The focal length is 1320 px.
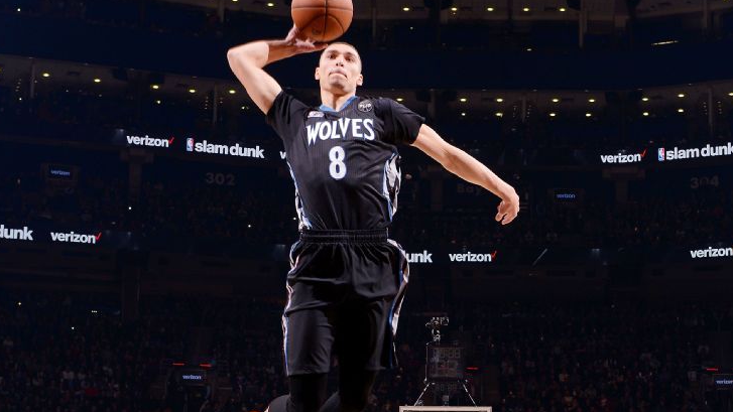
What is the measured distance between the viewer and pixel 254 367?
41.1m

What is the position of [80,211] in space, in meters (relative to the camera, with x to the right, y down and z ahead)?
(-9.43, 0.17, 42.88)

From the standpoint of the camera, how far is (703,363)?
41574 millimetres

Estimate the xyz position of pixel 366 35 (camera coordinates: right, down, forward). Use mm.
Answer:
(-1, -6130, 47243)

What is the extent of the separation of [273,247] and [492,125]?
10203mm

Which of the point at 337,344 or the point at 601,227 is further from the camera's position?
the point at 601,227

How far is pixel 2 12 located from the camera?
139 ft

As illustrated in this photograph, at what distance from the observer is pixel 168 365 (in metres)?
40.8

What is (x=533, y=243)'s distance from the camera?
43.9 m

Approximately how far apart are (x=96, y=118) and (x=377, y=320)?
126ft

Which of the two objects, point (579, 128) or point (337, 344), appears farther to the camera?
point (579, 128)

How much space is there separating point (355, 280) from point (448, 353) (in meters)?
25.4

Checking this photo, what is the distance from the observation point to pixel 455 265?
43514 millimetres

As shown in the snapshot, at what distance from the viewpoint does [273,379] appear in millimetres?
40506

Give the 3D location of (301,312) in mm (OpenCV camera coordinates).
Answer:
(-361, 596, 7343)

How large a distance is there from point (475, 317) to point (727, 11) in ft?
46.4

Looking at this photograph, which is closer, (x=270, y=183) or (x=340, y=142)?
(x=340, y=142)

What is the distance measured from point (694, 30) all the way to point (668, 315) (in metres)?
10.5

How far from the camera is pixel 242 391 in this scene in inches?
1585

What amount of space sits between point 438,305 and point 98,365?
462 inches

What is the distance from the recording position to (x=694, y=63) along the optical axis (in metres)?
44.3
